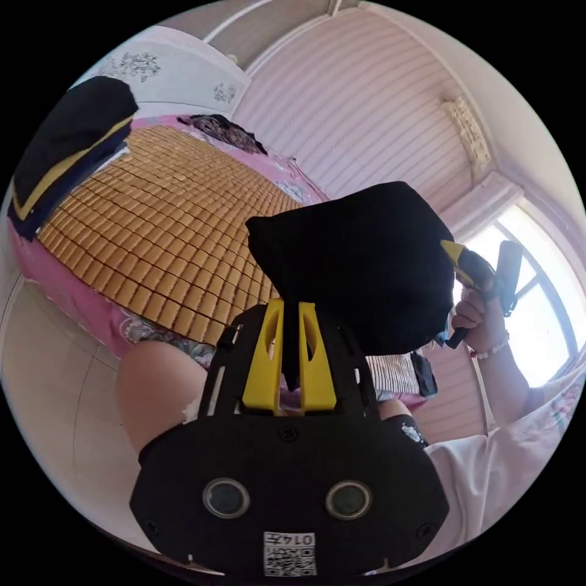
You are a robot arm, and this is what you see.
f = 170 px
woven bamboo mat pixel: (x=164, y=231)
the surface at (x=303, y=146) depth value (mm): 1487
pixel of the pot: not in the image
